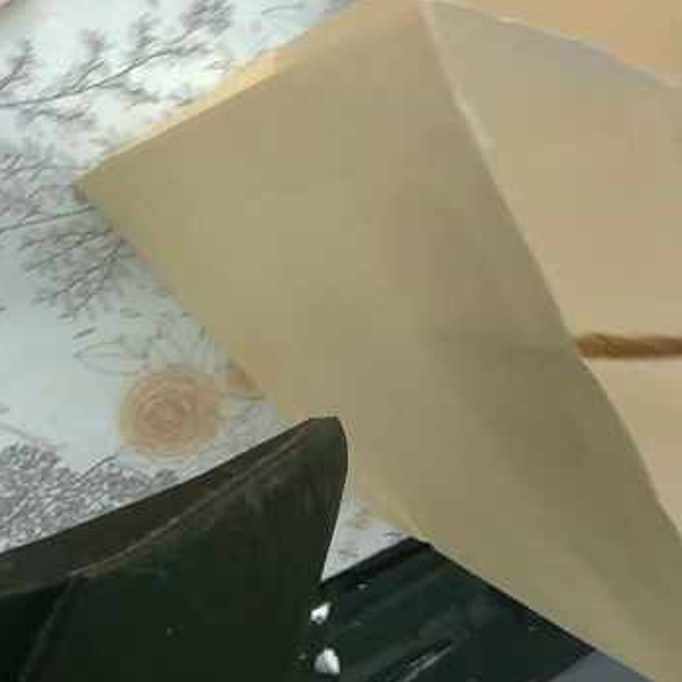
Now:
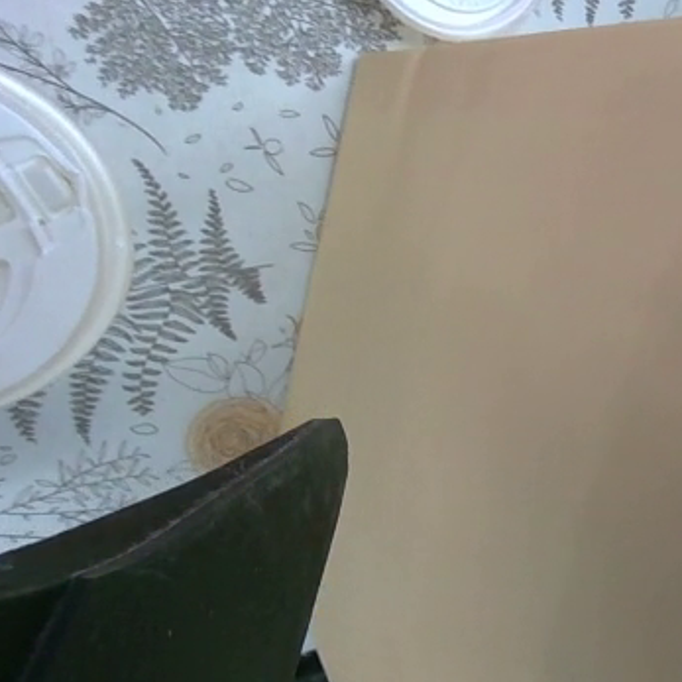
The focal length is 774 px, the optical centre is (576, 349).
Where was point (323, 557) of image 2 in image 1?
on the gripper
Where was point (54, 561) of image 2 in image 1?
on the gripper
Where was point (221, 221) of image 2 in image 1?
out of view
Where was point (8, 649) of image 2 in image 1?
on the gripper
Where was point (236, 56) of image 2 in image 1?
out of view
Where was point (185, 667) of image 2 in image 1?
on the gripper
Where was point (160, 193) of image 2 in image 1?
out of view
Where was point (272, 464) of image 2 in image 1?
on the gripper
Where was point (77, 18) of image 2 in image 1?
out of view
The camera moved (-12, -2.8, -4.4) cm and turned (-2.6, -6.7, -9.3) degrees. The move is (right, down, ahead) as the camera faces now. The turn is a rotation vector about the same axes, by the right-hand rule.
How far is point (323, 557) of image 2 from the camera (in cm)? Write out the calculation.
Match in image 1: it moves with the camera, so can't triangulate
Estimated depth ≈ 13.7 cm
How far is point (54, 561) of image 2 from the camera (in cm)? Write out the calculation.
Match in image 1: it moves with the camera, so can't triangulate
Estimated depth ≈ 7.9 cm
